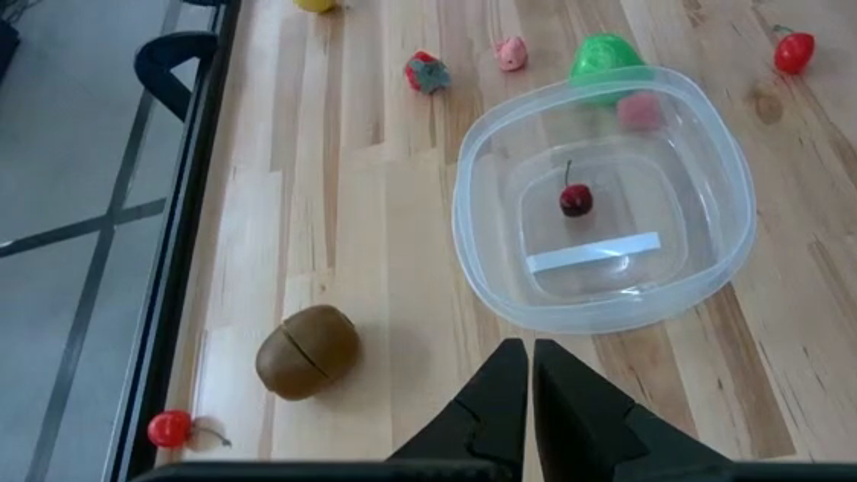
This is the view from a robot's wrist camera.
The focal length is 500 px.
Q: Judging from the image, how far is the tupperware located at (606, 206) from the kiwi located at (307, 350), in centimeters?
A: 21.9 centimeters
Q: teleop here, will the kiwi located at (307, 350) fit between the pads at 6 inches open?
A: yes
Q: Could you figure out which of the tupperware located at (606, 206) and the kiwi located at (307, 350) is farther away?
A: the tupperware
